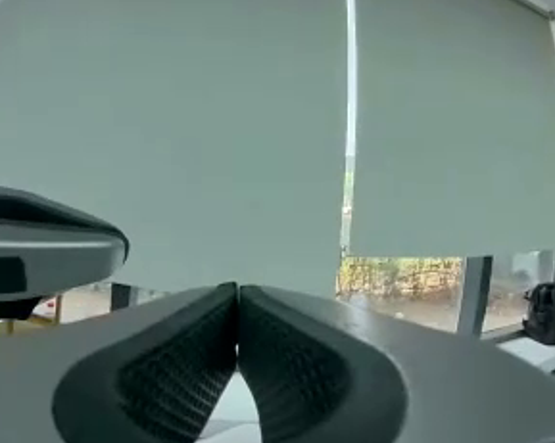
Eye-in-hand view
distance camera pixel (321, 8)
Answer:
about 44.5 inches
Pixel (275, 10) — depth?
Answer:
about 42.8 inches
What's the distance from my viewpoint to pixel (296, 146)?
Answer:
about 46.0 inches
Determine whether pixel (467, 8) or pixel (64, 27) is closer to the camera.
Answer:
pixel (64, 27)
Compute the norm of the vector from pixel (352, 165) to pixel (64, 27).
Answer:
about 57.7 inches
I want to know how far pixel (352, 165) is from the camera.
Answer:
about 48.4 inches
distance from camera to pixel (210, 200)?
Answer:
about 44.2 inches
